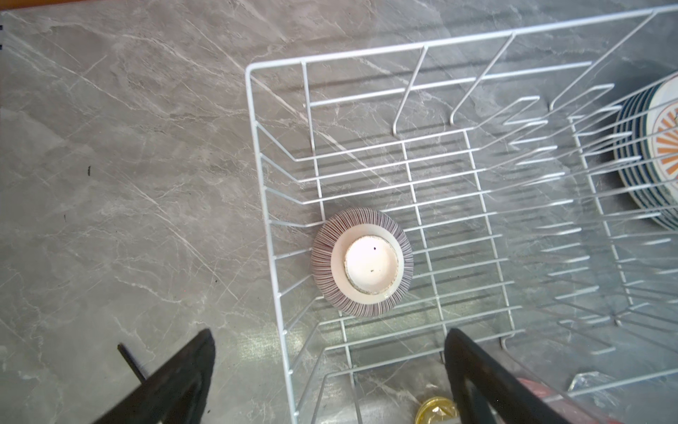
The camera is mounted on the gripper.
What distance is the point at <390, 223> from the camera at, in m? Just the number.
0.242
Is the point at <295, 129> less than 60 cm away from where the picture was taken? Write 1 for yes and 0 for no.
1
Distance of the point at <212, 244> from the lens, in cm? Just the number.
29.2
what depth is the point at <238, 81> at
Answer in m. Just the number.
0.324
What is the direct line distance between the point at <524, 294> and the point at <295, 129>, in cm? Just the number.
35.1
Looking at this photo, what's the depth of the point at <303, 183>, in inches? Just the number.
12.1
